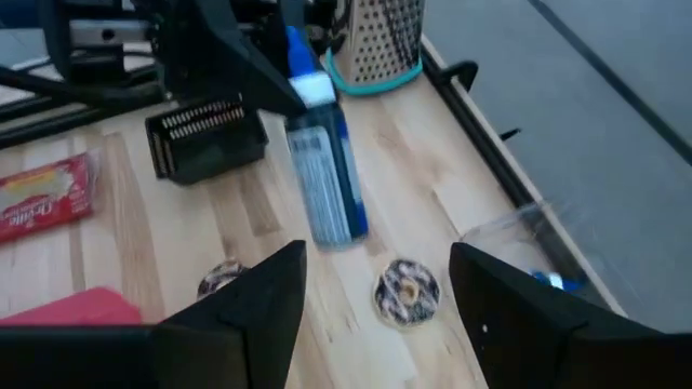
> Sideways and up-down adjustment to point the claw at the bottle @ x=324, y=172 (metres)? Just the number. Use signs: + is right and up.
[-0.023, 0.000]
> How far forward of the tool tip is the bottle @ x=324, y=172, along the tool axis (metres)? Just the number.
0.089
